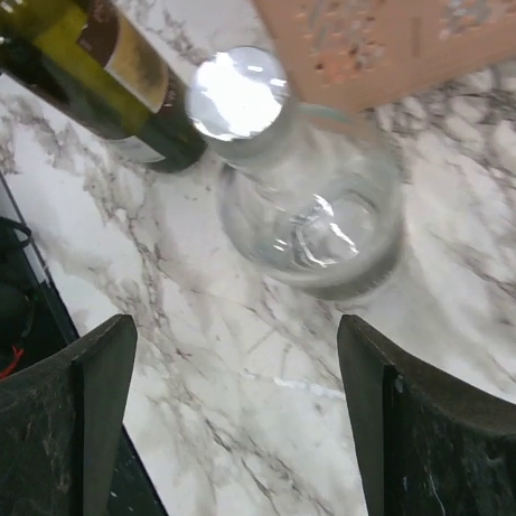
<question>To line up with the bottle seen at x=310, y=183, does the gripper go right or left? Answer in JSON.</question>
<answer>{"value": "right"}</answer>
<question>From the camera's view, is my hand to the left of the pink perforated organizer seen at x=369, y=45? Answer in JSON.</question>
<answer>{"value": true}</answer>
<question>depth check: moving the bottle seen at x=310, y=183 to the pink perforated organizer seen at x=369, y=45, does it go closer to the camera or farther from it? Answer in JSON.</question>
<answer>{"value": "farther"}</answer>
<question>To be placed on the bottle seen at x=310, y=183, does the pink perforated organizer seen at x=369, y=45 have to go down or up in the frame? Answer in JSON.</question>
<answer>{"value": "down"}</answer>
